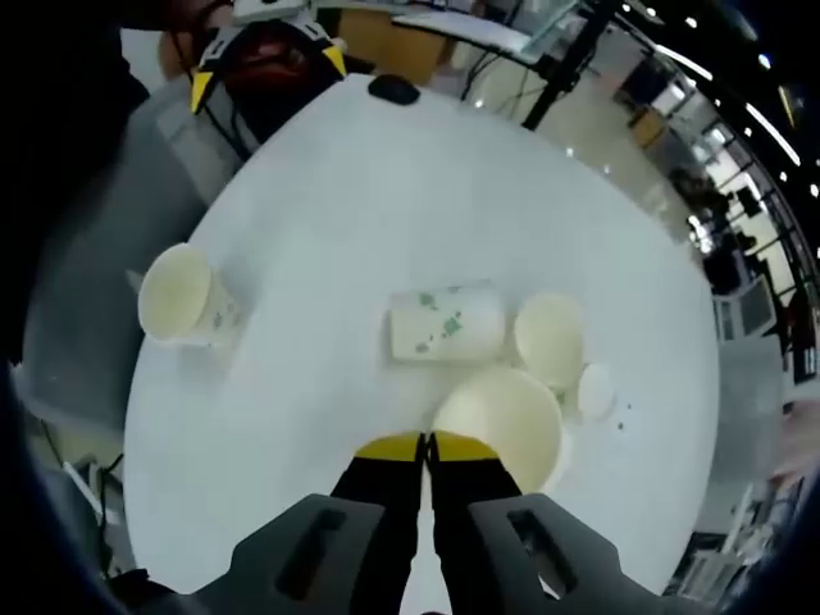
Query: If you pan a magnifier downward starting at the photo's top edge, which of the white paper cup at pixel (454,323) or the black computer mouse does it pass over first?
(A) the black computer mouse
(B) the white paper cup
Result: (A)
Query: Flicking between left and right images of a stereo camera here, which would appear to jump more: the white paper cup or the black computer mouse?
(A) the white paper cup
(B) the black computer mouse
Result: (A)
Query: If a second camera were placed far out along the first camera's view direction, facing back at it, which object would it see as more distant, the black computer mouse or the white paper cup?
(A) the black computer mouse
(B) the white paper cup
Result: (B)
